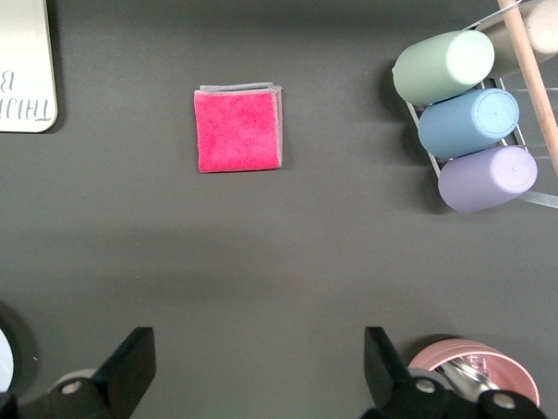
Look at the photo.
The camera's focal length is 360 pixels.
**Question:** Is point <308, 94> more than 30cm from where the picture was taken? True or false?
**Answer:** True

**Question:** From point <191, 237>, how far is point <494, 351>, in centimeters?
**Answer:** 49.3cm

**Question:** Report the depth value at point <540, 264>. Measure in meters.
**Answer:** 0.569m

